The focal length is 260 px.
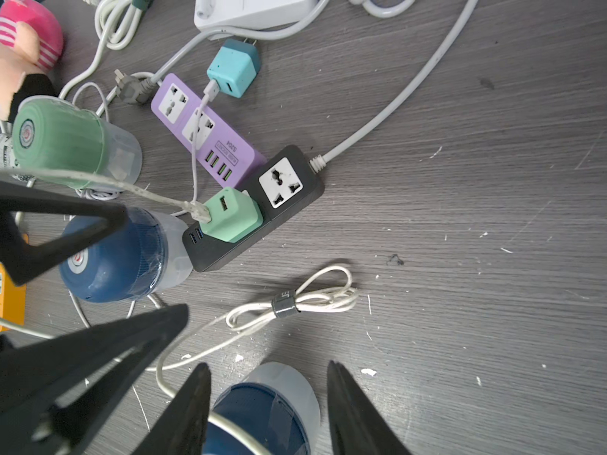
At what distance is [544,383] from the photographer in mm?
206

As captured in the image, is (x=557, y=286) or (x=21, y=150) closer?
(x=557, y=286)

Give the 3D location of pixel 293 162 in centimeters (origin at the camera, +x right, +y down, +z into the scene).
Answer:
(-1.1, -5.3, 22.2)

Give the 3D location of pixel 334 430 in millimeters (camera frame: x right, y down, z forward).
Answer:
(10, 63, 86)

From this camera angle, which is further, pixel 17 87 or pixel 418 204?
pixel 17 87

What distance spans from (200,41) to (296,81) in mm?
138

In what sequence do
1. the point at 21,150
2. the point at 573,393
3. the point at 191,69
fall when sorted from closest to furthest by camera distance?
the point at 573,393 → the point at 21,150 → the point at 191,69

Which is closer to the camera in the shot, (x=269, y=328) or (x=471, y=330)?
(x=471, y=330)

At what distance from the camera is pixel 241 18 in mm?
271

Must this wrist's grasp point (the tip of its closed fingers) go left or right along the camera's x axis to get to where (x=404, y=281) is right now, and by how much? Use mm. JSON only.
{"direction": "right", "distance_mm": 98}

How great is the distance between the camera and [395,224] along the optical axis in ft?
0.784

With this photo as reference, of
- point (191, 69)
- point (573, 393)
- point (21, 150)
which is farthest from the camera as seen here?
point (191, 69)

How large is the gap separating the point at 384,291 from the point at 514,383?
10.6cm

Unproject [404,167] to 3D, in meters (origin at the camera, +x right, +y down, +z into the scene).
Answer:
(0.087, -0.050, 0.239)

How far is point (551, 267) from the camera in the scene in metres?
0.207

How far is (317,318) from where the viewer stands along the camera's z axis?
0.841 ft

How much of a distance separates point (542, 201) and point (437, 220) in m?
0.067

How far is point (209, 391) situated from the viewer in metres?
0.089

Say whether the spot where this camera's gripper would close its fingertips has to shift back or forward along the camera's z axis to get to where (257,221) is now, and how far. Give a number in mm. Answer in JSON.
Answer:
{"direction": "forward", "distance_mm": 117}

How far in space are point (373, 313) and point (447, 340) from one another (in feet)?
0.192

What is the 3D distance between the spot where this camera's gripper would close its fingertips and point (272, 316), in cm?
16.2

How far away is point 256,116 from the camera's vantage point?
0.937 ft

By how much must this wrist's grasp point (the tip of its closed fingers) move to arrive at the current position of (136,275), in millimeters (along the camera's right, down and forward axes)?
(-125, -15, 98)

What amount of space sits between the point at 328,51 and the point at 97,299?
299mm

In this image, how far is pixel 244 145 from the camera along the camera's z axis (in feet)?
0.826

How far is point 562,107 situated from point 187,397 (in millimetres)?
289

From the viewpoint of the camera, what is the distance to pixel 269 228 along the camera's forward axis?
238 millimetres
